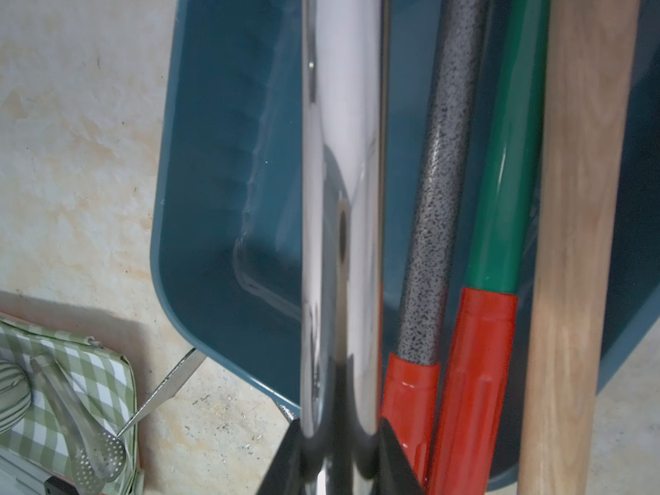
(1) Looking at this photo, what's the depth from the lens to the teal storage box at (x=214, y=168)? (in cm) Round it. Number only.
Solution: 19
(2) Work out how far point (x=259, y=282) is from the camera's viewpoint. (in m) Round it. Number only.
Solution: 0.24
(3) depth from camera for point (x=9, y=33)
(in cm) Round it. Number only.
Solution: 32
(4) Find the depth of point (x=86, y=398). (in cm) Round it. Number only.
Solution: 35
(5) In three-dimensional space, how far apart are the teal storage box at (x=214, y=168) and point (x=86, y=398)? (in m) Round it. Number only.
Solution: 0.36
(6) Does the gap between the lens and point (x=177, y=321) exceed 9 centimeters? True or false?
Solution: true
